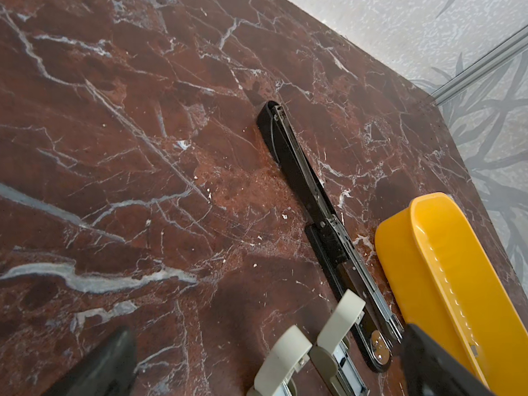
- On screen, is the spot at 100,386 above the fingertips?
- no
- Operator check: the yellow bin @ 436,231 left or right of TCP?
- right
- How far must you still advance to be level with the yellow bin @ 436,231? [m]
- 0.290 m
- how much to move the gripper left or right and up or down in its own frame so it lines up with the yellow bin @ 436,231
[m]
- right: 0.262 m, then down: 0.175 m
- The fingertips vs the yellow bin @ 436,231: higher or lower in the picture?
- lower
